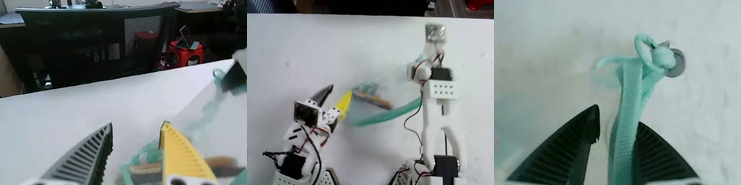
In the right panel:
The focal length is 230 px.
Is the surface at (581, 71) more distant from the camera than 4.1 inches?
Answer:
yes
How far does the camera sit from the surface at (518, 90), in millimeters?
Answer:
212 millimeters
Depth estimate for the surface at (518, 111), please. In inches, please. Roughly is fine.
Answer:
8 inches
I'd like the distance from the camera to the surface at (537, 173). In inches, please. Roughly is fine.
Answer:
3 inches
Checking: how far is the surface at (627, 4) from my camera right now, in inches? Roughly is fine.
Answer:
8 inches
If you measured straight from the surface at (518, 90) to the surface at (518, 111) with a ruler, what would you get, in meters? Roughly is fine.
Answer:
0.02 meters
